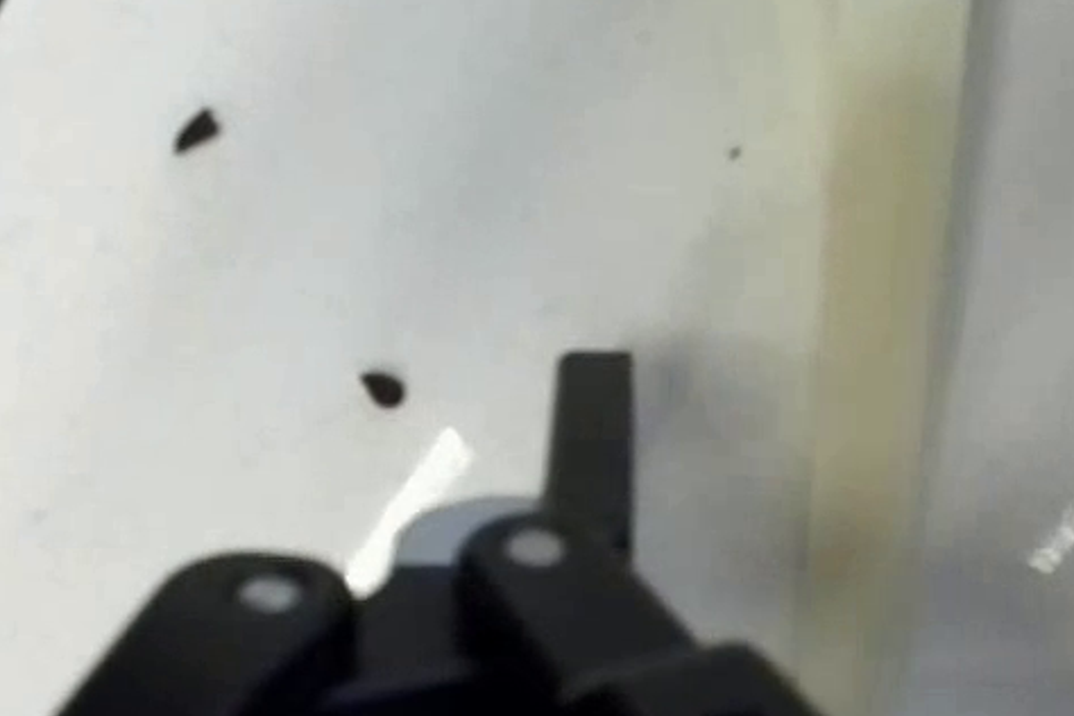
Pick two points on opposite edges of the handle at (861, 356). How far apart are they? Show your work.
Actual span ≈ 1.2 cm
Opposite edges: (817, 353), (934, 363)
Apparent span = √((934 - 817)² + (363 - 353)²) = 117 px
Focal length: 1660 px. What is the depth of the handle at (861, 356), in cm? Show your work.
Depth = focal length · actual span / apparent span = 1660 · 1.2 / 117 = 17.0 cm
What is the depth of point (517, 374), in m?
0.17
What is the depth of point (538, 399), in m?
0.17
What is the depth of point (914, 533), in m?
0.18
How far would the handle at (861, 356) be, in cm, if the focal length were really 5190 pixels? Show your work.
Depth = focal length · actual span / apparent span = 5190 · 1.2 / 117 = 53.2 cm
